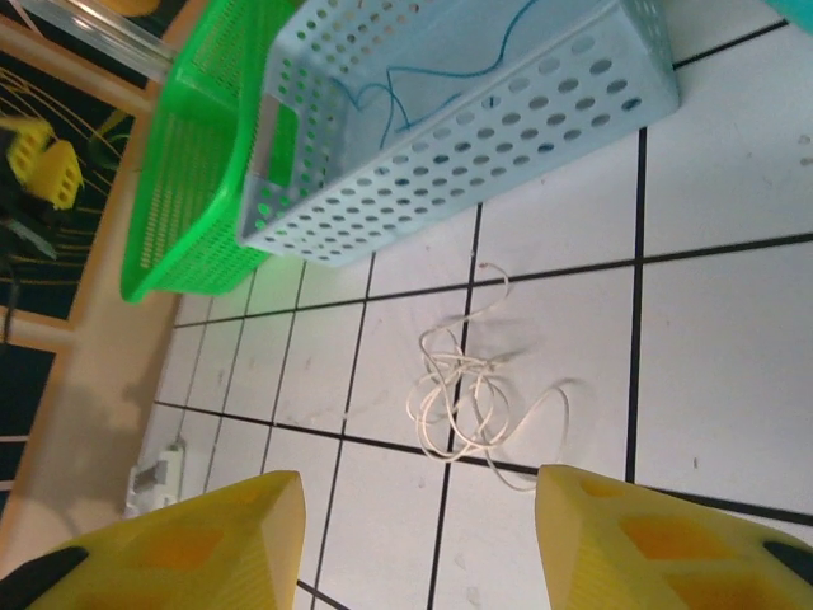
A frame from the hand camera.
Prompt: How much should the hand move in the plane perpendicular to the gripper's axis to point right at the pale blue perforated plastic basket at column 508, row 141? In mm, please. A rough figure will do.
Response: right 49 mm / up 36 mm

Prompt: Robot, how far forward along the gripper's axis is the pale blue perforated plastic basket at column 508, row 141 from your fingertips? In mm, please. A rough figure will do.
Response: 196 mm

